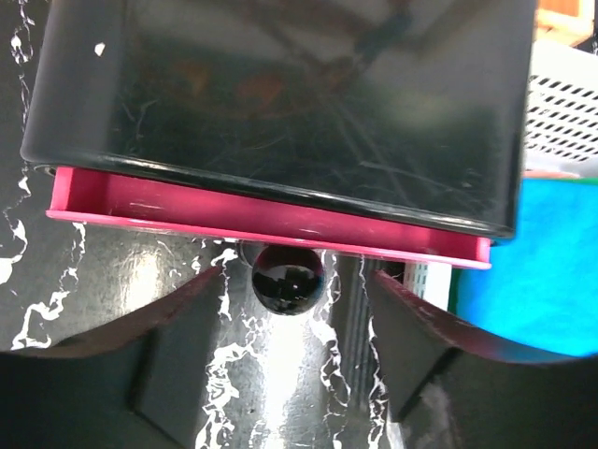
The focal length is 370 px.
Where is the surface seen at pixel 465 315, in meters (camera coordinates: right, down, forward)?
(0.110, 0.058, 0.240)

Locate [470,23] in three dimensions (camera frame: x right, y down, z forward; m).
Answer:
(0.064, -0.077, 0.136)

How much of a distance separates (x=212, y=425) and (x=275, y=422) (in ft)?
0.16

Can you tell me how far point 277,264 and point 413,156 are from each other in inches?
2.51

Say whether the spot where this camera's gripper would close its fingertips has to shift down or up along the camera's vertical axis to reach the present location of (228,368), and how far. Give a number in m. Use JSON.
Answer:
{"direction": "down", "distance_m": 0.092}

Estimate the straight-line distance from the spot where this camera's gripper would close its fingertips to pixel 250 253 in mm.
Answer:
151

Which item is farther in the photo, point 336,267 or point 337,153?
point 336,267

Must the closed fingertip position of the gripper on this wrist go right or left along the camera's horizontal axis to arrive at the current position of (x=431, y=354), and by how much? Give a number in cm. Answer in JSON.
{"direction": "right", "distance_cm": 3.1}

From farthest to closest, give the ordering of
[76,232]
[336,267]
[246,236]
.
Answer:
[336,267]
[76,232]
[246,236]

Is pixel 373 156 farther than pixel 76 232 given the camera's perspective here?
No

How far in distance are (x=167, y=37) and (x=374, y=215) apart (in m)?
0.09

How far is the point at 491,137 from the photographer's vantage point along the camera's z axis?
138mm

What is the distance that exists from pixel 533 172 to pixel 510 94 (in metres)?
0.25

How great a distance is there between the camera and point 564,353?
24.8 centimetres

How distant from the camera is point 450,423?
0.230 feet

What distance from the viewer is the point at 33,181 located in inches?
10.25

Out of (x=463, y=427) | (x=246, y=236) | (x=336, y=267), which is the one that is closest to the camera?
(x=463, y=427)

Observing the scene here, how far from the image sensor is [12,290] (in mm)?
254

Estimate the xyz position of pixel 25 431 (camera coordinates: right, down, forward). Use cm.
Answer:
(-3.4, 2.5, 4.5)

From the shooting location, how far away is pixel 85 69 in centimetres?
10.6

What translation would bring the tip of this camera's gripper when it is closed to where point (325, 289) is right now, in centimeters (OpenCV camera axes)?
(2.3, 3.3, 16.1)

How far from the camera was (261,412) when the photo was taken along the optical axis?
292 mm

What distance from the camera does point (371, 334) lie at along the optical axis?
1.044 ft

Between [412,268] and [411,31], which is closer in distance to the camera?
[411,31]

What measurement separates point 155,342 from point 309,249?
80 mm

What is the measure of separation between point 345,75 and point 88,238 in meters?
0.23

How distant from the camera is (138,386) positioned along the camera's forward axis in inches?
2.72
